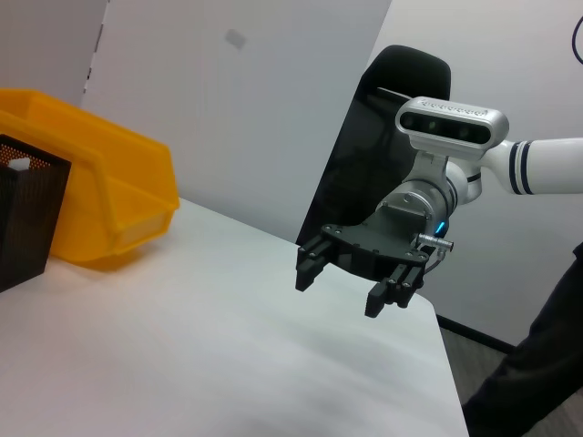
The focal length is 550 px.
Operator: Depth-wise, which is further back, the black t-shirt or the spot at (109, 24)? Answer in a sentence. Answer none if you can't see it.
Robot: none
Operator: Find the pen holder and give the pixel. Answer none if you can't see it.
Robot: (23, 219)
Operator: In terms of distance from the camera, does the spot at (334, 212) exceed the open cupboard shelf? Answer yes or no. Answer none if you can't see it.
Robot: none
